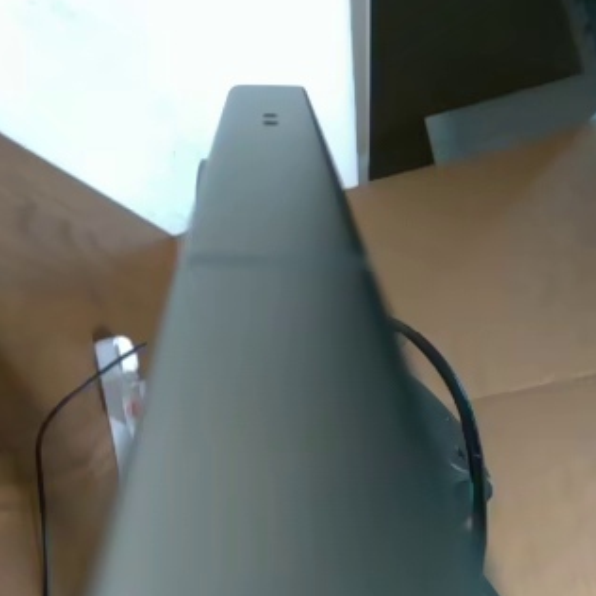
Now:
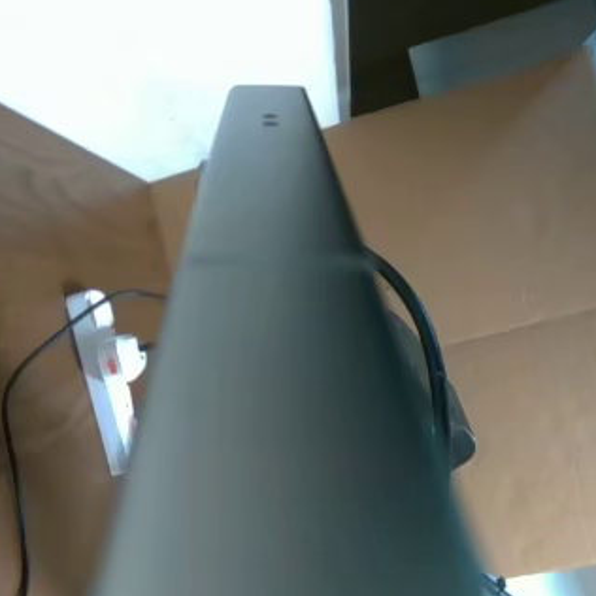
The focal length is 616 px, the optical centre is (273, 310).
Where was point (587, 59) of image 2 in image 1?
[595, 131]
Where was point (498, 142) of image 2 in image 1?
[510, 208]
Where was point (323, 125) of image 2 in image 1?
[343, 181]
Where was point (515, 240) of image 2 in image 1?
[527, 302]
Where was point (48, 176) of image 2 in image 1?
[83, 228]
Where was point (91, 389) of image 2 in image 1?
[114, 432]
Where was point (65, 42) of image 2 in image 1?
[110, 108]
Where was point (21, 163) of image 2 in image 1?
[61, 215]
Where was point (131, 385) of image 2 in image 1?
hidden
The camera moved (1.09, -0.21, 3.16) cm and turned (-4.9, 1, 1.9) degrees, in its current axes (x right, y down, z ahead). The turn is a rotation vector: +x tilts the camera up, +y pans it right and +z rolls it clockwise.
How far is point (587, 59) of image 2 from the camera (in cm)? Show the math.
In image 1: (595, 131)
Lens distortion: small
Without the rotation = (595, 131) rotated by (4.9, -1, -1.9) degrees = (584, 63)
Disparity in y = 63 - 59 = 4 px, too small to triangulate
Estimated depth ≈ 100.9 cm
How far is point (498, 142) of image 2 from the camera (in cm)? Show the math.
In image 1: (510, 208)
Lens distortion: small
Without the rotation = (510, 208) rotated by (4.9, -1, -1.9) degrees = (498, 146)
Disparity in y = 146 - 142 = 4 px, too small to triangulate
Estimated depth ≈ 103.4 cm
